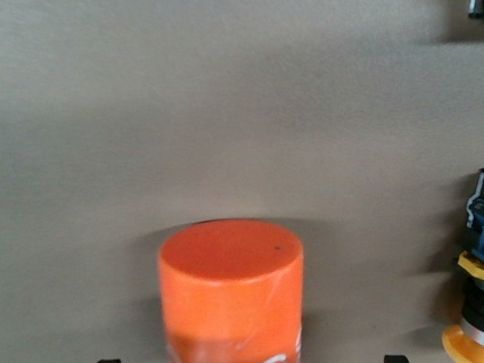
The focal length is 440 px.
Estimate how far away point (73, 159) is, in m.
0.146
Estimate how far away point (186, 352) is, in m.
0.136
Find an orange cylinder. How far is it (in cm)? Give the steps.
Position in the image: (230, 274)
Opposite edges: (167, 344), (300, 344)
Size in pixels = 300 - 167 = 133 px
Real size ≈ 4.3 cm
Depth = focal length × real size / size in pixels = 440 × 4.3 / 133 = 14.2 cm
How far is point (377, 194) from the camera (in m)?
0.169
